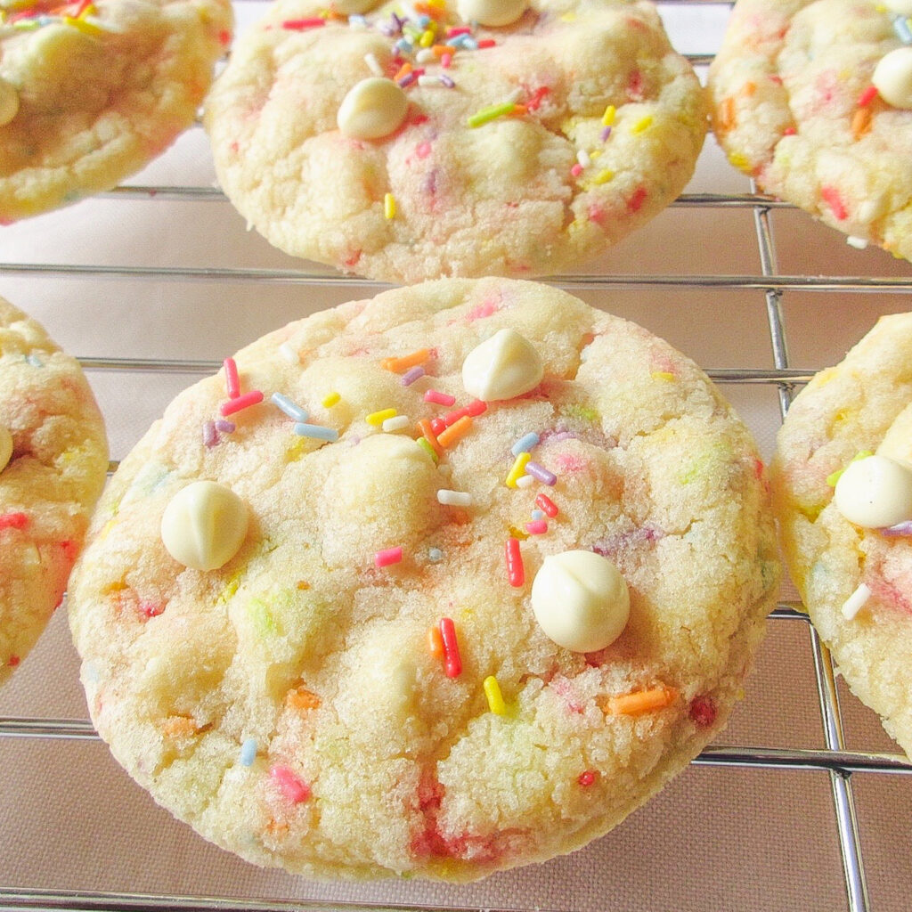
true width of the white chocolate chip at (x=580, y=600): 1.0 cm
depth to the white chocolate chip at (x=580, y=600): 13.2 cm
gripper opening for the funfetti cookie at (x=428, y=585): 7.3 cm
